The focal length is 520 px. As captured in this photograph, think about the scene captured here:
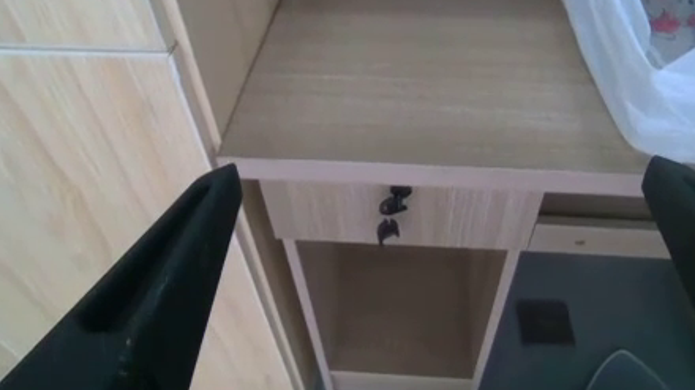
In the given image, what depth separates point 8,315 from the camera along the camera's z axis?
2.272 feet

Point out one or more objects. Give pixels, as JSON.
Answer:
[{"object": "shopping bag", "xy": [691, 49]}]

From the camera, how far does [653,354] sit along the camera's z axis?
92.3cm

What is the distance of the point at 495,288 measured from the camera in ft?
2.08

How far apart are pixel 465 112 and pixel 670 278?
2.670 ft

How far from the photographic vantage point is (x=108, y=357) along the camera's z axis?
0.255 feet

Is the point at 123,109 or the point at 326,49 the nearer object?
the point at 123,109

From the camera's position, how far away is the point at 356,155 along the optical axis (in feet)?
1.47

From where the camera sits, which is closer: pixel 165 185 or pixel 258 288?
pixel 165 185

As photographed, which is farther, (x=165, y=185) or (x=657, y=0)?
(x=657, y=0)

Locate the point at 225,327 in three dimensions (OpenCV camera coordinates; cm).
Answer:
(-15.4, 17.0, 67.4)

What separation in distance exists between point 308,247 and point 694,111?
42.4 centimetres

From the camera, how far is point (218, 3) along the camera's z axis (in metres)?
0.44

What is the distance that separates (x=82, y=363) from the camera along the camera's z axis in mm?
77

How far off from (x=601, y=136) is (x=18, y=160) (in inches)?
20.35

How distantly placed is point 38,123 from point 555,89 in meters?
0.46

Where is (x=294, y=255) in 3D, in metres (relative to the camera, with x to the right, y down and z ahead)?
(-0.057, 0.069, 0.591)

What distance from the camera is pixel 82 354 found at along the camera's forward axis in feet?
0.26
